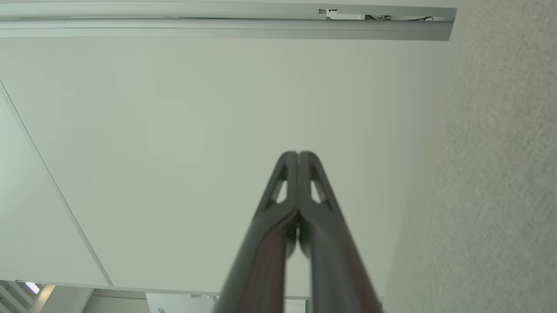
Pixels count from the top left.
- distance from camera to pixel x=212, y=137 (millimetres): 841
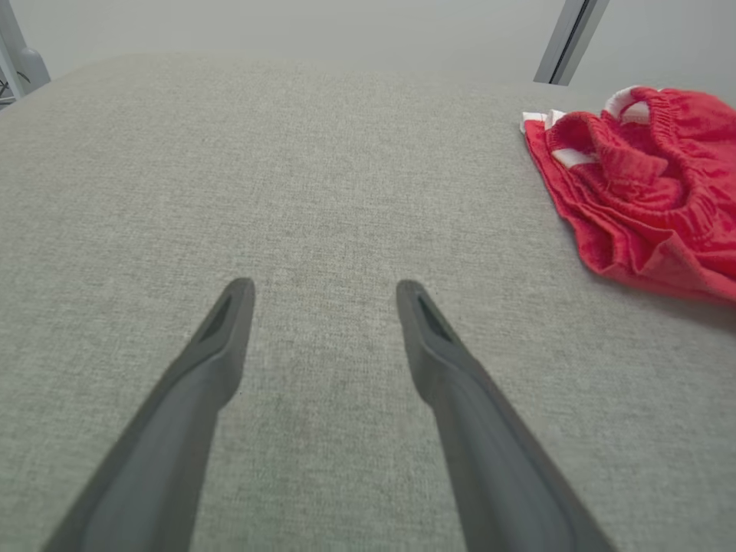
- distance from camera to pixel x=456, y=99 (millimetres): 314
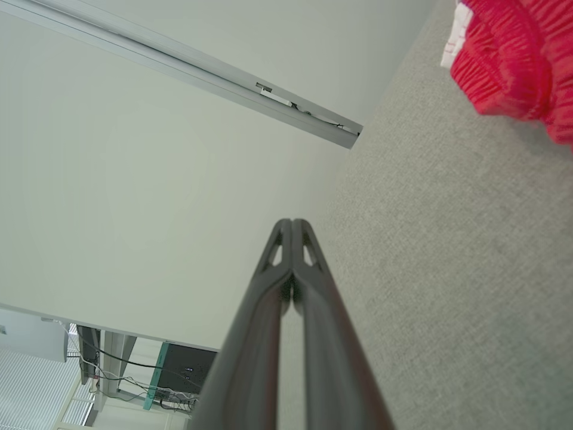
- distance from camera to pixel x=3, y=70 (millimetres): 618
